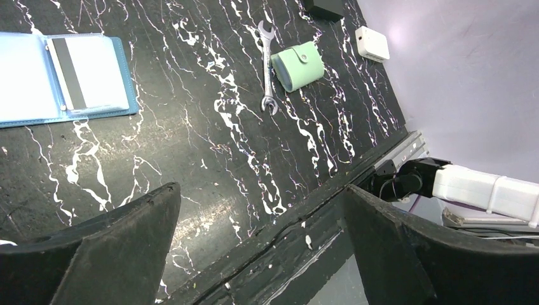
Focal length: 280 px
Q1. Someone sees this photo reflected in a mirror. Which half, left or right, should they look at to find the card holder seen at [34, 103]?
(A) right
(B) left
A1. A

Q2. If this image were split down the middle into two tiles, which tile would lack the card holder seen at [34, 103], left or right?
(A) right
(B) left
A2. A

